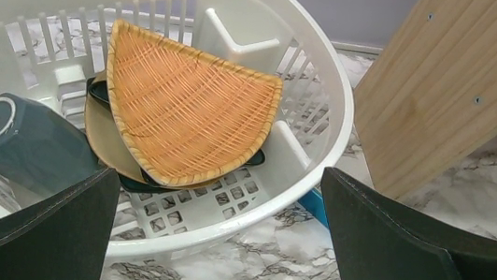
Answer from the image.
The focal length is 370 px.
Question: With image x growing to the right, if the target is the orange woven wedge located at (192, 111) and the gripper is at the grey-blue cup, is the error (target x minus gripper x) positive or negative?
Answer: positive

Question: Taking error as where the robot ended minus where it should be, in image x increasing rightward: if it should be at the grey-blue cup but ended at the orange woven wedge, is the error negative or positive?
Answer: positive

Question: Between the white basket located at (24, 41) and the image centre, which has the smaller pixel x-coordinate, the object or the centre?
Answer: the object

